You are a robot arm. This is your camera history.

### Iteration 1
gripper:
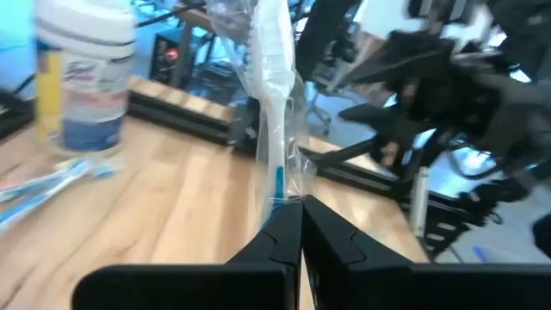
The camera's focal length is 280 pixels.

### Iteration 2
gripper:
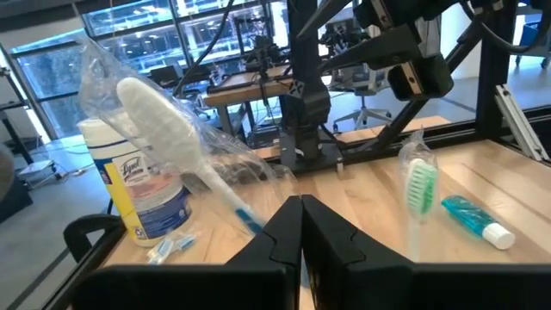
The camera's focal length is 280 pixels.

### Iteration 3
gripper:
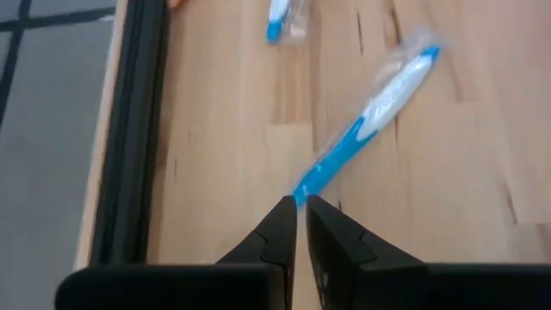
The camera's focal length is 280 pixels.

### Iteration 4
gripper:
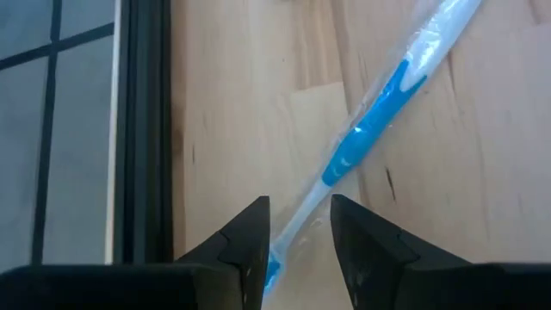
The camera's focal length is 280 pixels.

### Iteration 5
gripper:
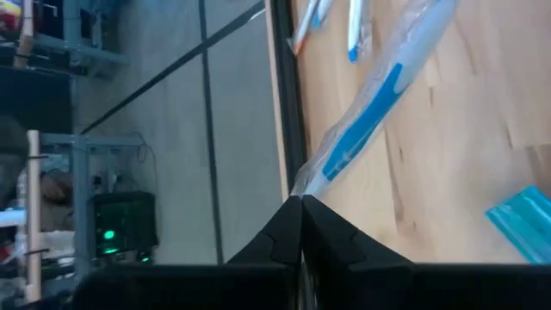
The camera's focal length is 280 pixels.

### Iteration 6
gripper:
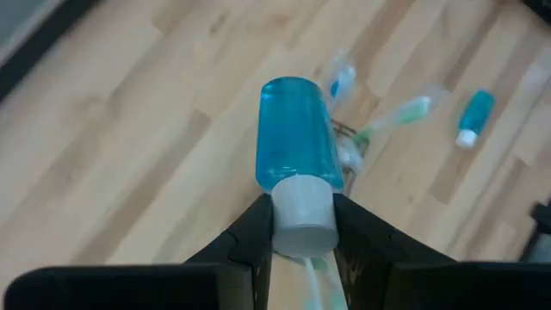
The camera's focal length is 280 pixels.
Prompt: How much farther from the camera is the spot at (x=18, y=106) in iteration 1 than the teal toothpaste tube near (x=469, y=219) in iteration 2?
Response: 60 millimeters

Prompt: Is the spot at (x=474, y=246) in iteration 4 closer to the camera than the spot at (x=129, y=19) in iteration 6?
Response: Yes

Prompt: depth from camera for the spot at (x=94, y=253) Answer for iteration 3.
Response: 140 millimeters

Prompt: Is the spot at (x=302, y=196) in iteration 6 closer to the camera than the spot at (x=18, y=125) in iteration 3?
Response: Yes

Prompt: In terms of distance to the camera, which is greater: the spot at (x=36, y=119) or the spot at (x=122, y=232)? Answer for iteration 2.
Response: The spot at (x=36, y=119)

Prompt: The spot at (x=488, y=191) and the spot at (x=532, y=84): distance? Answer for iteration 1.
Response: 562 millimeters

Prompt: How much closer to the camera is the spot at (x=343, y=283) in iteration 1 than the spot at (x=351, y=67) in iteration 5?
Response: 234 millimeters

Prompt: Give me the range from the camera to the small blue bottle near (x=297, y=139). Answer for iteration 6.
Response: 110 millimeters

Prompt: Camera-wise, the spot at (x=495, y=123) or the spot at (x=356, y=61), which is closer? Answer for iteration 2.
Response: The spot at (x=356, y=61)

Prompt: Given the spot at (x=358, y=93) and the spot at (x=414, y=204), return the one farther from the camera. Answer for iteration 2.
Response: The spot at (x=358, y=93)

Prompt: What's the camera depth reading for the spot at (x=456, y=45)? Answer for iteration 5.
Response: 230 millimeters

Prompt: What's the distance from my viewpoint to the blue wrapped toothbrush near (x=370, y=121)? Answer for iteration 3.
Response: 144 millimeters

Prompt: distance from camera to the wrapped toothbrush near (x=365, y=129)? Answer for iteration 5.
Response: 113 millimeters

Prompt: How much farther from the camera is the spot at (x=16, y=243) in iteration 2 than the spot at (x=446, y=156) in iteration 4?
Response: 2208 millimeters

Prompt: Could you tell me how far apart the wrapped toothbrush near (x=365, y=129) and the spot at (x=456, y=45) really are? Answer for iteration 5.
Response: 182 millimeters

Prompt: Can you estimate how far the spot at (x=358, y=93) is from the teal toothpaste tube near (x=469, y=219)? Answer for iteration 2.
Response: 2662 millimeters

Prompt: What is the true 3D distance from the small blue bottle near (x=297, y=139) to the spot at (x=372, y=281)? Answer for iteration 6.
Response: 59 millimeters

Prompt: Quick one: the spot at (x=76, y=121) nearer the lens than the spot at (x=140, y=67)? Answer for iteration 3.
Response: No

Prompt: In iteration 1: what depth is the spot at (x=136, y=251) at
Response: 327 millimeters

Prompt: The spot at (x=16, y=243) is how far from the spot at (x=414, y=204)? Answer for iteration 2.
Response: 3207 millimeters

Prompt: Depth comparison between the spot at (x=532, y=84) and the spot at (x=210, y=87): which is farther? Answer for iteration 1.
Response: The spot at (x=210, y=87)

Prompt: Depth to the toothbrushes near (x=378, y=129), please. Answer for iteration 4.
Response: 115 millimeters

